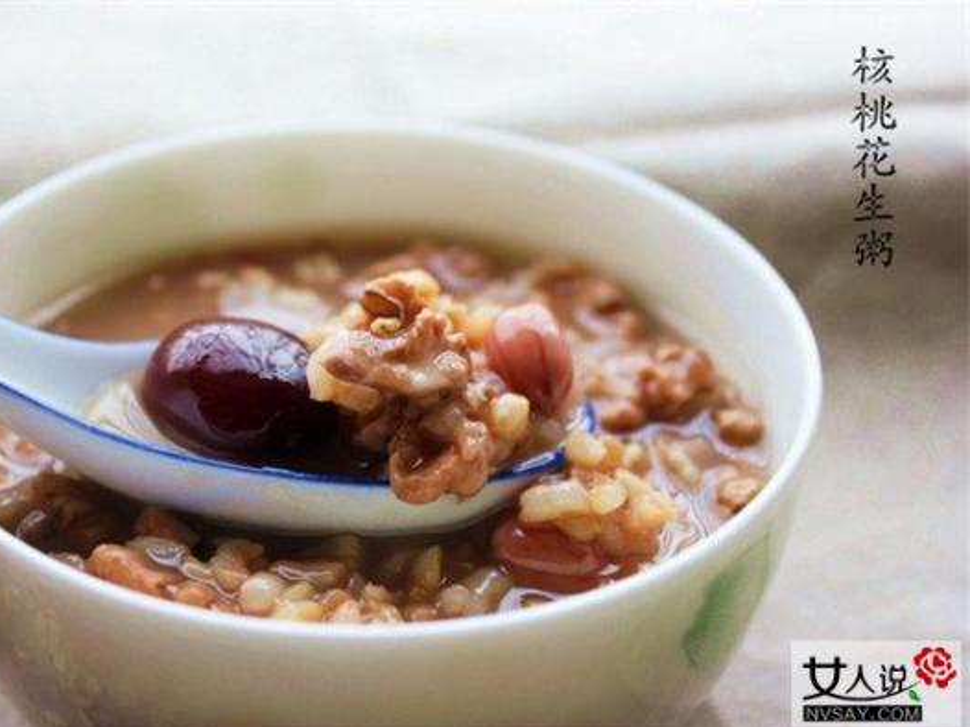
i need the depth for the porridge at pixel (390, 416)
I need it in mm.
360 millimeters
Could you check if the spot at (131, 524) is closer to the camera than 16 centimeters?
Nope
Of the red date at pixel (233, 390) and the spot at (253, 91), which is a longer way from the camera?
The spot at (253, 91)
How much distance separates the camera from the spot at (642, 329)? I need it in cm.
42.0 centimeters
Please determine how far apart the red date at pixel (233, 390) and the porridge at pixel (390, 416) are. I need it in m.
0.021 meters
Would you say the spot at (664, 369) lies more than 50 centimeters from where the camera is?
Nope
